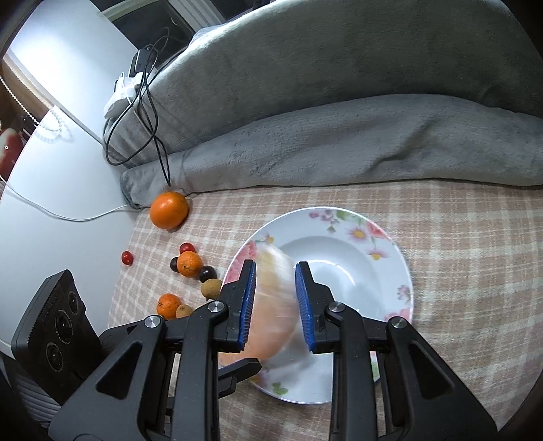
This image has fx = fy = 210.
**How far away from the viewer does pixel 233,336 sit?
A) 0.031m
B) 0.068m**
B

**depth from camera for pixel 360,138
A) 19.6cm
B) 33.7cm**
A

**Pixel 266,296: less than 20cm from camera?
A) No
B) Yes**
B

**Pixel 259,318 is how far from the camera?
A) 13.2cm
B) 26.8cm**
A

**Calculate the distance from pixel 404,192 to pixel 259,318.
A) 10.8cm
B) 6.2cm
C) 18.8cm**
C

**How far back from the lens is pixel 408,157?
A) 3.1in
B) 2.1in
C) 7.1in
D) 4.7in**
C

